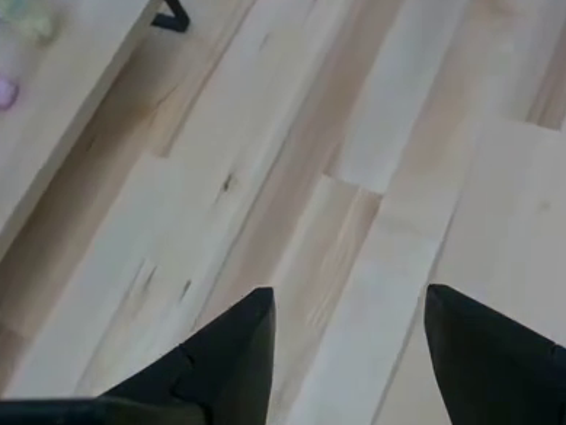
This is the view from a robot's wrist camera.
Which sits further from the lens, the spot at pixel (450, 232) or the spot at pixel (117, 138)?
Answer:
The spot at pixel (117, 138).
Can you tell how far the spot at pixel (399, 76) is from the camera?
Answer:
32.9 cm.
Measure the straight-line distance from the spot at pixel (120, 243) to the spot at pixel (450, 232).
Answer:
21.9 cm.
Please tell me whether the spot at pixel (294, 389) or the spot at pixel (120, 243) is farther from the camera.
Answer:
The spot at pixel (120, 243).
